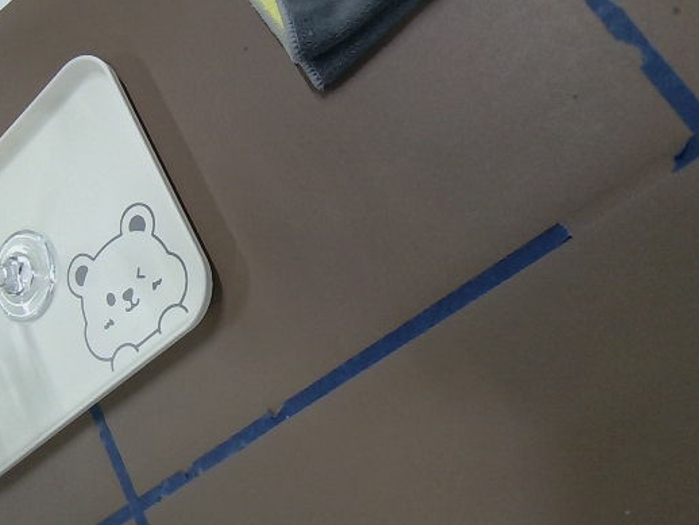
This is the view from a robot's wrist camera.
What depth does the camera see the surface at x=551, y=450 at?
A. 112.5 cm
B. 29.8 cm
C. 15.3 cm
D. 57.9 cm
B.
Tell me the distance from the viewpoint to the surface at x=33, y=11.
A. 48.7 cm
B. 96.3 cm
A.
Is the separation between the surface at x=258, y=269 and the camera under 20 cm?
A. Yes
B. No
B.
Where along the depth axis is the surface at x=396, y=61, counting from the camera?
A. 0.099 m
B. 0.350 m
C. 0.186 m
B.
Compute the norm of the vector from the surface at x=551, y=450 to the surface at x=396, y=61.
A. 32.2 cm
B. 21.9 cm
B.
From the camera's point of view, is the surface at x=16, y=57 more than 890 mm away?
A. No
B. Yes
A.
